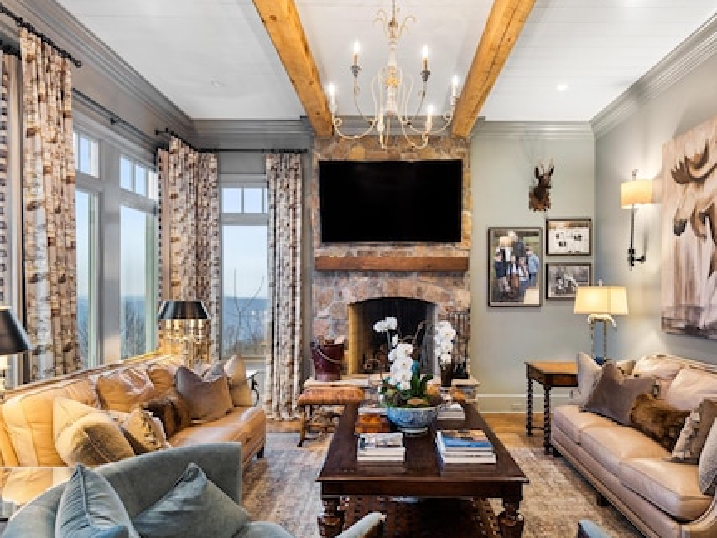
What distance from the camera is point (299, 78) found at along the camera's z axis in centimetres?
392

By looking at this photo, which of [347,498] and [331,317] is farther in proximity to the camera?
[331,317]

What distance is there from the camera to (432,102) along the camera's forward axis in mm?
4931

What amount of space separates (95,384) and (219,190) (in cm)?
317

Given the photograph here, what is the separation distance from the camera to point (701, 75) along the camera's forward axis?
11.9ft

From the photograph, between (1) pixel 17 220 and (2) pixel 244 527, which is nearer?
(2) pixel 244 527

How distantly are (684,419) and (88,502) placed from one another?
301 cm

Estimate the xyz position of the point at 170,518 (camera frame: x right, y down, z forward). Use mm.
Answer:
(-633, 847, 1728)

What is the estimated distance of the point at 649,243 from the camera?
14.1 ft

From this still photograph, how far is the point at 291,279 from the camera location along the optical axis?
5502mm

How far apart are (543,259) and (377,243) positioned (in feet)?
6.06

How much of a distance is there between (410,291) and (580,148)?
8.08ft

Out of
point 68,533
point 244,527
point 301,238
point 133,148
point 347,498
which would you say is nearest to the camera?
point 68,533

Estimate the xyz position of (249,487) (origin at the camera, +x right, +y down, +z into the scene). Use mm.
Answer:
(-766, 1556, 3608)

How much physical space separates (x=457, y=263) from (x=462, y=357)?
3.29 ft

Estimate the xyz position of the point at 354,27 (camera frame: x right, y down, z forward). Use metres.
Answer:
(-0.02, -1.63, 3.57)

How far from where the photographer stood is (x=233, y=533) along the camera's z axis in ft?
6.32

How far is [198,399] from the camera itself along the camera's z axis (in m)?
3.67

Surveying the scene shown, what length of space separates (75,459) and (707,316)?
3857 millimetres

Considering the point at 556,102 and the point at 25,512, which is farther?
the point at 556,102

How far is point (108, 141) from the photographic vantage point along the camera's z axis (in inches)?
172

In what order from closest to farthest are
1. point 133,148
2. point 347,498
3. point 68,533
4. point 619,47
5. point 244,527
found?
point 68,533
point 244,527
point 347,498
point 619,47
point 133,148

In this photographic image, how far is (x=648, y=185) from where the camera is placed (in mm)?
4215
